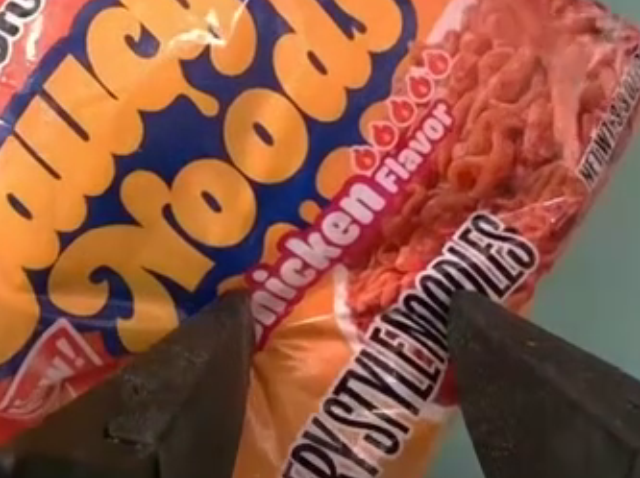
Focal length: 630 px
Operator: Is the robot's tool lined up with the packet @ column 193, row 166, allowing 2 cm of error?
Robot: No.
